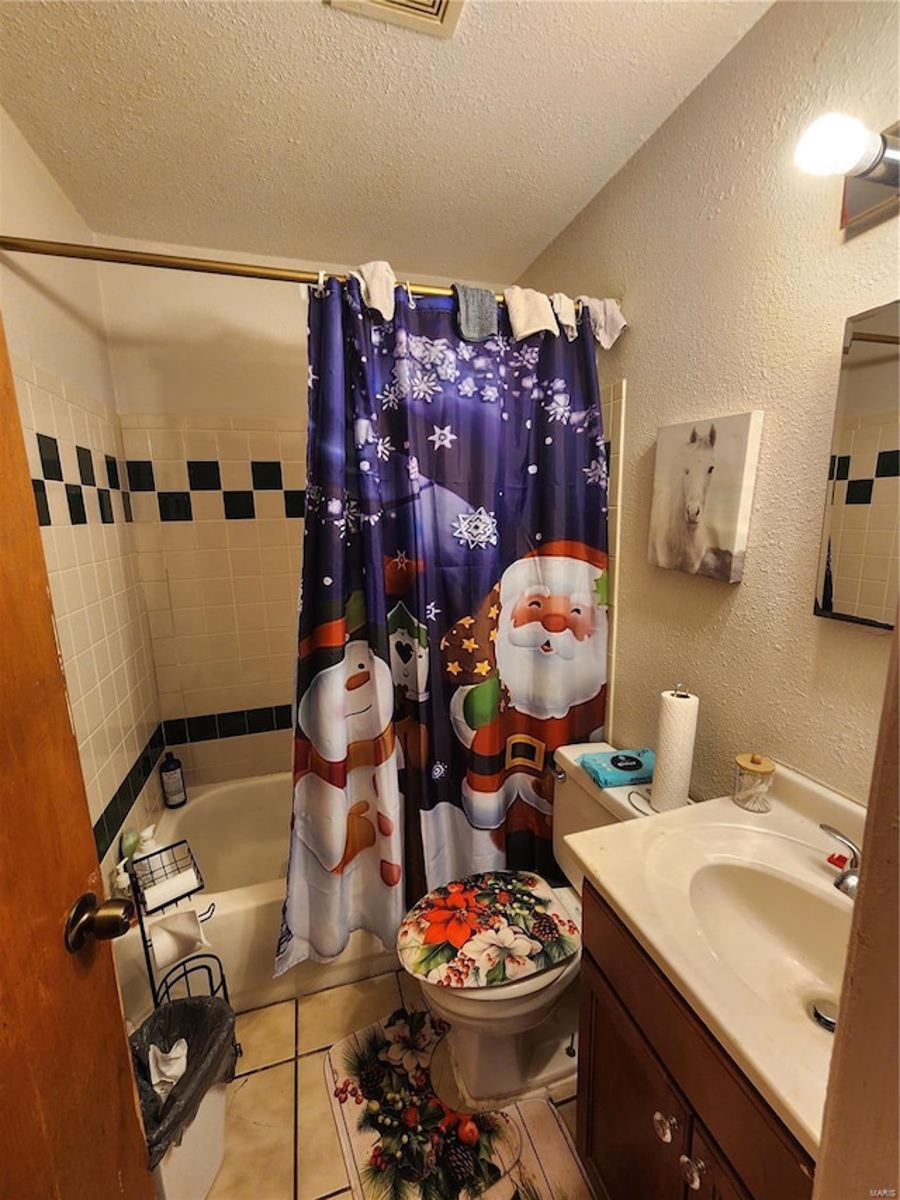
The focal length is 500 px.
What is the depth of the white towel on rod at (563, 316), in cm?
139.4
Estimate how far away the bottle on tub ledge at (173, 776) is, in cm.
189.6
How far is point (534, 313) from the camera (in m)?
1.360
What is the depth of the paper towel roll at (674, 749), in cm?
115.6
